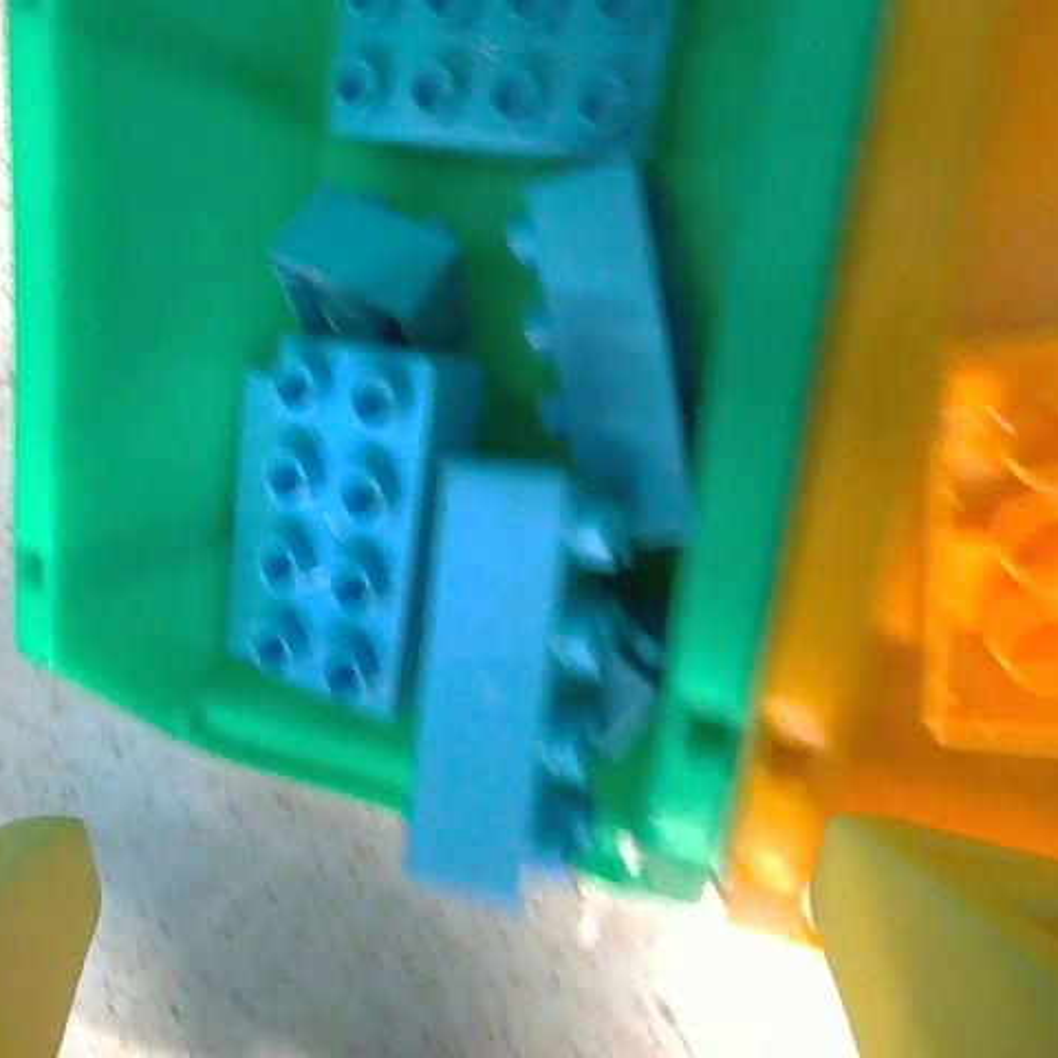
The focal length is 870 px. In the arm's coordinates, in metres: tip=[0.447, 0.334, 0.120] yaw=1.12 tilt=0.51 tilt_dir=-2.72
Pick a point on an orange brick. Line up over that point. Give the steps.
Orange brick: at (1034, 571)
Spot straight below the gripper: (541, 751)
Error right in the picture ≈ 0.067 m
Error up in the picture ≈ 0.021 m
Picture right, in the arm's axes = (cos(yaw), sin(yaw)) = (cos(1.12), sin(1.12)) = (0.436, 0.900)
Picture up, in the arm's axes = (-sin(yaw), cos(yaw)) = (-0.900, 0.436)
Move = error right × picture right + error up × picture up = 0.067 × (0.436, 0.900) + 0.021 × (-0.900, 0.436) = (0.010, 0.069) m
New position = tip + move = (0.447, 0.334) + (0.010, 0.069) = (0.457, 0.403) m
Length of the move = √(0.010² + 0.069²) = 0.070 m
Lined up already (within 0.02 m)? 0.070 ≥ 0.02, so no
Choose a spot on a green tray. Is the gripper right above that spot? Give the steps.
Green tray: at (104, 444)
Spot straight below the gripper: (541, 751)
Error right in the picture ≈ -0.082 m
Error up in the picture ≈ 0.043 m
Picture right, in the arm's axes = (cos(yaw), sin(yaw)) = (cos(1.12), sin(1.12)) = (0.436, 0.900)
Picture up, in the arm's axes = (-sin(yaw), cos(yaw)) = (-0.900, 0.436)
Move = error right × picture right + error up × picture up = -0.082 × (0.436, 0.900) + 0.043 × (-0.900, 0.436) = (-0.074, -0.055) m
New position = tip + move = (0.447, 0.334) + (-0.074, -0.055) = (0.373, 0.279) m
Length of the move = √((-0.074)² + (-0.055)²) = 0.092 m
Lined up (within 0.02 m)? 0.092 ≥ 0.02, so no
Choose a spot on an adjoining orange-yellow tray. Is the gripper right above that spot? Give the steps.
Adjoining orange-yellow tray: at (878, 265)
Spot straight below the gripper: (541, 751)
Error right in the picture ≈ 0.040 m
Error up in the picture ≈ 0.063 m
Picture right, in the arm's axes = (cos(yaw), sin(yaw)) = (cos(1.12), sin(1.12)) = (0.436, 0.900)
Picture up, in the arm's axes = (-sin(yaw), cos(yaw)) = (-0.900, 0.436)
Move = error right × picture right + error up × picture up = 0.040 × (0.436, 0.900) + 0.063 × (-0.900, 0.436) = (-0.039, 0.063) m
New position = tip + move = (0.447, 0.334) + (-0.039, 0.063) = (0.408, 0.397) m
Length of the move = √((-0.039)² + 0.063²) = 0.074 m
Lined up (within 0.02 m)? 0.074 ≥ 0.02, so no
